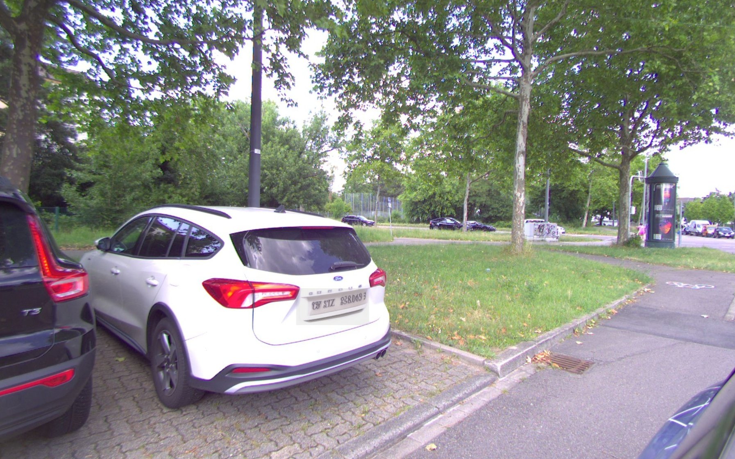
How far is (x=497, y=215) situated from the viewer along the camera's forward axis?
64189mm

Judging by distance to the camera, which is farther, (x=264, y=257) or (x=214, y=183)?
(x=214, y=183)

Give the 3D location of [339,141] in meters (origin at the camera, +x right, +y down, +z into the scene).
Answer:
(-1.91, -5.61, 26.69)

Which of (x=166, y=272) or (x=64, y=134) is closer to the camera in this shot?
(x=166, y=272)

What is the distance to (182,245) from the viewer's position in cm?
332

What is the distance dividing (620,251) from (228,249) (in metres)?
18.1

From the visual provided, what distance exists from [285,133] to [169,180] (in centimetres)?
880

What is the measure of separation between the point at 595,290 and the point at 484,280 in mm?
2026

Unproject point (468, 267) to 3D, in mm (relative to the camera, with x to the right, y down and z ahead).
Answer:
(2336, 862, 9580)

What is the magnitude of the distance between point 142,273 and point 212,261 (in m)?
1.07

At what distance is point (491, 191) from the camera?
68.5 m

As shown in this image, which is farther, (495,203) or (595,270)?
(495,203)

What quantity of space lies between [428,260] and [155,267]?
26.0ft

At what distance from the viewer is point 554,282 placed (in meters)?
8.22

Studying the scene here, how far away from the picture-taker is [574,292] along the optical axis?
23.9 feet

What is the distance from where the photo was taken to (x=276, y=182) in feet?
80.5

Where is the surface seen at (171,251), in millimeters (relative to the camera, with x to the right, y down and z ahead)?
(-1679, 176, 3431)

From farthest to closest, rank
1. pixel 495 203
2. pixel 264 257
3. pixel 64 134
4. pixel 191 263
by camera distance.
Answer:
pixel 495 203 → pixel 64 134 → pixel 191 263 → pixel 264 257

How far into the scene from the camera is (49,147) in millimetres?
23408

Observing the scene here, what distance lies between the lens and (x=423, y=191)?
6443 cm

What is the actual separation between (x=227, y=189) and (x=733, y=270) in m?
24.3

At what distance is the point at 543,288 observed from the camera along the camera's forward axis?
7.42 meters

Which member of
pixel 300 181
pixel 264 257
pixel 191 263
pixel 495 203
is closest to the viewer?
pixel 264 257
